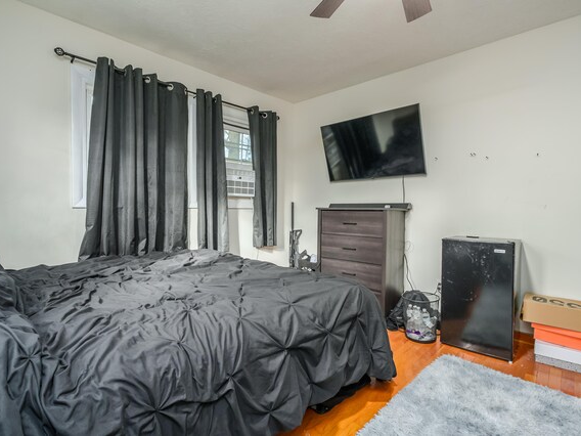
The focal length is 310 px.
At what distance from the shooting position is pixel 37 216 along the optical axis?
2.31 m

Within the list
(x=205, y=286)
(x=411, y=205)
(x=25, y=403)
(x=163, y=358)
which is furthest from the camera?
(x=411, y=205)

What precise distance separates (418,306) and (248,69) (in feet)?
9.22

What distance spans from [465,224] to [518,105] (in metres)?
1.04

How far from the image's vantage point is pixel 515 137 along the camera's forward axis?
8.02 feet

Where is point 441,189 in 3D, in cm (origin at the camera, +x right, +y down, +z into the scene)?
(143, -27, 285)

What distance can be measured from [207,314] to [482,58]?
2996 mm

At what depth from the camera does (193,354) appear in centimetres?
103

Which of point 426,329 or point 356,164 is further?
point 356,164

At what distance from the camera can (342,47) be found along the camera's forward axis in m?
2.67

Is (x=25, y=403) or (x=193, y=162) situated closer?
(x=25, y=403)

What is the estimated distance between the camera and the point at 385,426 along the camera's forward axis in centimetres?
145

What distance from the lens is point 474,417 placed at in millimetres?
1514

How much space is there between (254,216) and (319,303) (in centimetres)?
225

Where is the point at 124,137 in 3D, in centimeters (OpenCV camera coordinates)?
(-137, -66, 256)

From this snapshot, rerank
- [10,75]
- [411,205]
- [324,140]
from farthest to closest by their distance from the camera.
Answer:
[324,140]
[411,205]
[10,75]

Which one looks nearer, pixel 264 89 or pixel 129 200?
pixel 129 200

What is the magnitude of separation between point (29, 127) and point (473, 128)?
11.6 ft

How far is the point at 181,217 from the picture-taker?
2879 millimetres

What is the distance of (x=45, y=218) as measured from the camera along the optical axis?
7.68 ft

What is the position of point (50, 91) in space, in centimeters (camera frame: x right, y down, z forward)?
(-179, -95, 234)

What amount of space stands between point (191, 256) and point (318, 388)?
141cm

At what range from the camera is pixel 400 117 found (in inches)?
117
